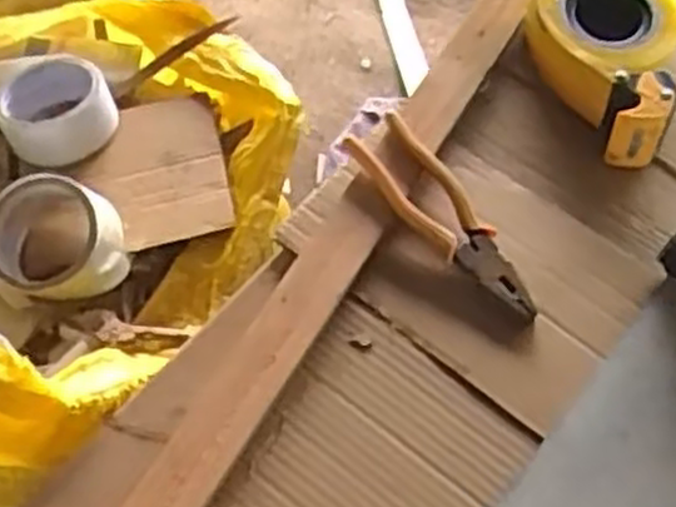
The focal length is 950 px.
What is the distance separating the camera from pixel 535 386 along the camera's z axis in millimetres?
638

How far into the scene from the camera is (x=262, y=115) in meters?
0.80

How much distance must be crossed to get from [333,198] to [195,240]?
11.5 cm

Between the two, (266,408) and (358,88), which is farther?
(358,88)

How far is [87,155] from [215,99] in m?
0.12

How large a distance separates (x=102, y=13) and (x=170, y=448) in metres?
0.43

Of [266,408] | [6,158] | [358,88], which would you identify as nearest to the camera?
[266,408]

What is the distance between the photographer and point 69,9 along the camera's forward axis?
2.847 ft

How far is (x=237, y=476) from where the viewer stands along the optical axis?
625mm

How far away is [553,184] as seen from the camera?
28.43 inches

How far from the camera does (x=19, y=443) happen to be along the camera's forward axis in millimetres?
651

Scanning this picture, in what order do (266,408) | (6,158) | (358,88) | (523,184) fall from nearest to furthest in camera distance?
(266,408) < (523,184) < (6,158) < (358,88)

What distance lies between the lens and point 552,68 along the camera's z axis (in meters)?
0.74

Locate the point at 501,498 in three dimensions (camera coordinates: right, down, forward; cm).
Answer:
(10.6, 16.0, 60.7)

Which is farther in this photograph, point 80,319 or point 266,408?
point 80,319

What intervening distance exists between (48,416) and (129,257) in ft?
0.48

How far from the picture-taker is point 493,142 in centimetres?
75.7

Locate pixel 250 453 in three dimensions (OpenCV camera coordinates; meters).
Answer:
(-0.057, 0.132, 0.632)

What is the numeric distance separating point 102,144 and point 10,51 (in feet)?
0.39

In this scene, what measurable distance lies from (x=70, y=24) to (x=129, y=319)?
0.30 m

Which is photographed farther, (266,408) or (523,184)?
(523,184)

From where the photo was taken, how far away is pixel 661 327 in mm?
655

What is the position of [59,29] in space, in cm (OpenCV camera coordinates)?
(-24.9, -20.2, 89.4)
